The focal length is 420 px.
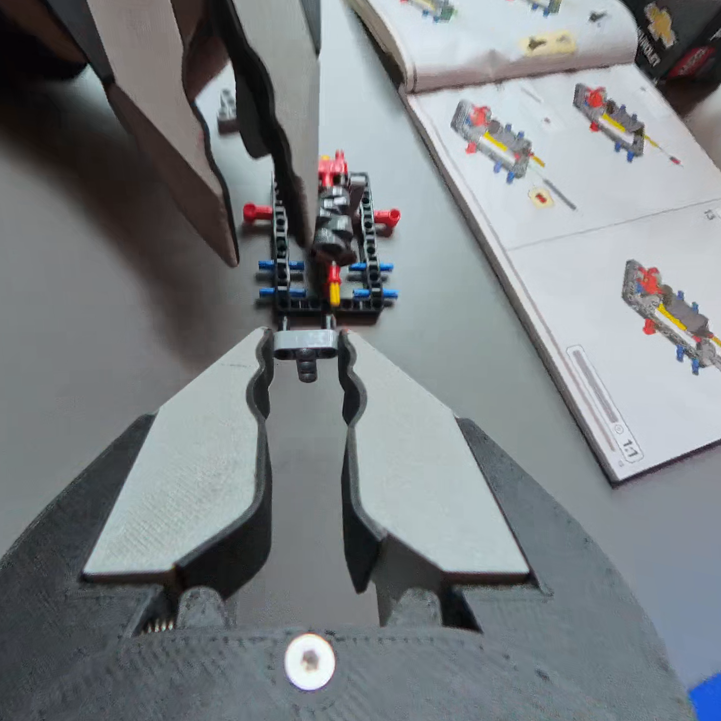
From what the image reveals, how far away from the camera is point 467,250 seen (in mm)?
258

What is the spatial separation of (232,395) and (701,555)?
241 mm

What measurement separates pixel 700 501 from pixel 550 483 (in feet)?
0.258

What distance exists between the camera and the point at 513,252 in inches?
10.16

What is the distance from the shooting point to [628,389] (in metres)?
0.240

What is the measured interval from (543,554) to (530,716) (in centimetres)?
2.6

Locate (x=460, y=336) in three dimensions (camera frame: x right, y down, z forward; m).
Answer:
(0.050, -0.013, 0.234)

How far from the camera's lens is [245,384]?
102 mm

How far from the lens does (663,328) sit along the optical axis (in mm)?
262

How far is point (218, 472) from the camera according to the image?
0.252ft

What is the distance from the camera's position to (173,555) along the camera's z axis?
6.1 centimetres

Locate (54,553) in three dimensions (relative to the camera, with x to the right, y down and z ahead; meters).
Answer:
(-0.048, 0.030, 0.059)

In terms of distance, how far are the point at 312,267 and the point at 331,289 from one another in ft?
0.109

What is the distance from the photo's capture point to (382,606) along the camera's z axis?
0.170m

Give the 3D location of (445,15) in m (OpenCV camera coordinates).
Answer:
(0.055, -0.242, 0.313)

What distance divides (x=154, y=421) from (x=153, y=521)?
28 millimetres

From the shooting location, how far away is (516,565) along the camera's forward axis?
0.067 meters

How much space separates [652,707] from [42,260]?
10.12 inches
